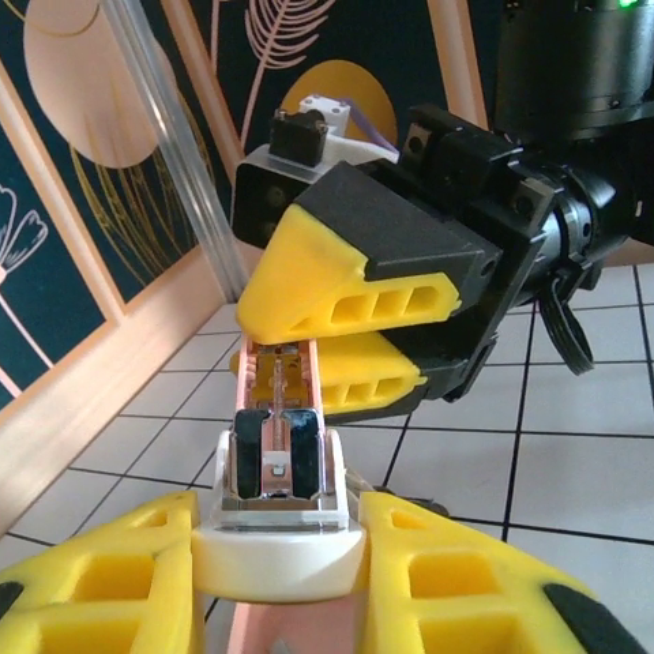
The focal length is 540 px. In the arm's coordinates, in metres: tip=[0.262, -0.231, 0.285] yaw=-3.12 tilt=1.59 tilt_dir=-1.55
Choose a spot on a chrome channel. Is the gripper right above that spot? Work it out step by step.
Chrome channel: pixel (277, 459)
Going straight down, the gripper lands at: (268, 526)
Gap right in the picture ≈ 0.006 m
Gap up in the picture ≈ 0.003 m
Picture right, in the arm's axes = (cos(yaw), sin(yaw)) = (cos(-3.12), sin(-3.12)) = (-1.000, -0.022)
Picture up, in the arm's axes = (-sin(yaw), cos(yaw)) = (0.022, -1.000)
Move = gap right · picture right + gap up · picture up = 0.006 · (-1.000, -0.022) + 0.003 · (0.022, -1.000) = (-0.006, -0.003) m
New position = tip + move = (0.262, -0.231) + (-0.006, -0.003) = (0.256, -0.234) m
Length of the move = √((-0.006)² + (-0.003)²) = 0.007 m
Lined up (within 0.02 m)? 0.007 < 0.02, so yes
